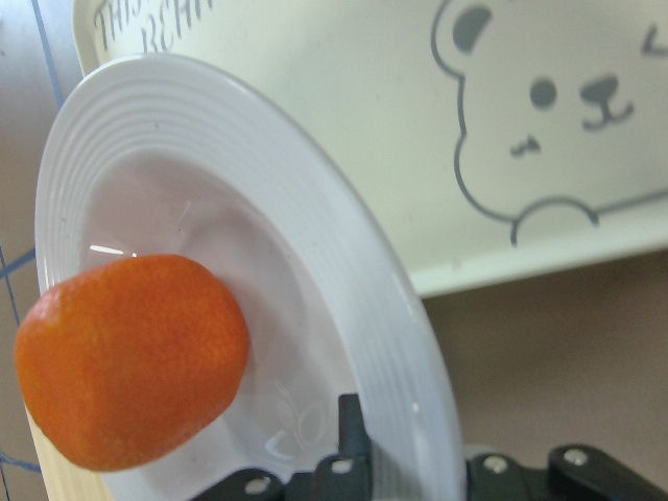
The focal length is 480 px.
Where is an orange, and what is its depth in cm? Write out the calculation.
Position in the image: (130, 350)
Opposite edges: (102, 267), (165, 452)
Span in pixels = √((165 - 102)² + (452 - 267)²) = 195 px
Actual span ≈ 6.5 cm
Depth = focal length × actual span / span in pixels = 480 × 6.5 / 195 = 16.0 cm
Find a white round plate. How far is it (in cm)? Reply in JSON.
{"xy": [168, 159], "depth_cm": 15.1}
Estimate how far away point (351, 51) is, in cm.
22.1
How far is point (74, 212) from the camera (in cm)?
18.9
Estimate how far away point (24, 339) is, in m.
0.147
